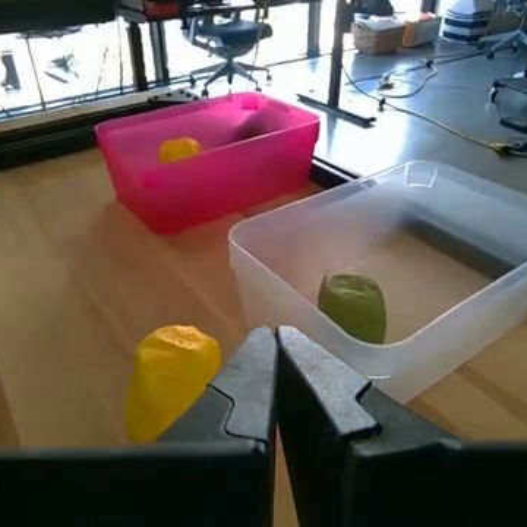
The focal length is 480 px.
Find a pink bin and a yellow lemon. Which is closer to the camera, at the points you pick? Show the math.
Pink bin: at (192, 188), depth ≈ 38.9 cm
Yellow lemon: at (176, 366), depth ≈ 22.4 cm
Compare the depths: 22.4 < 38.9
Closer to the camera: yellow lemon
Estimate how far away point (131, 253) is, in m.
0.385
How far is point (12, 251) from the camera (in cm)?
39.4
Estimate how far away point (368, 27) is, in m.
4.327
